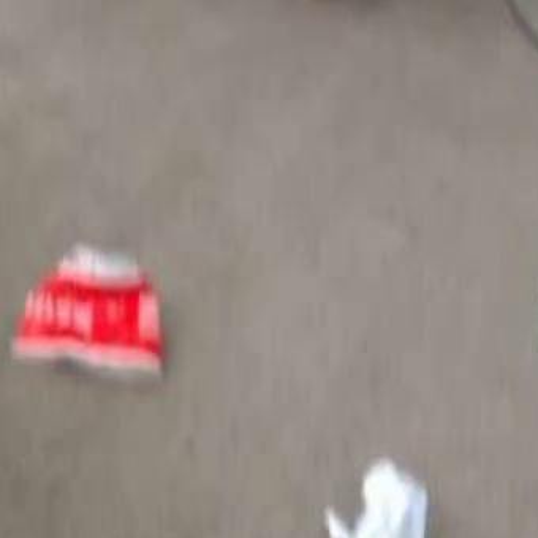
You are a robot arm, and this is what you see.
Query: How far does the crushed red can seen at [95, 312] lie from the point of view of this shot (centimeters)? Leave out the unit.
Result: 86.2
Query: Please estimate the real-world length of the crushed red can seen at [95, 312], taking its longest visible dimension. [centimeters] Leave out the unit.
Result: 14.9
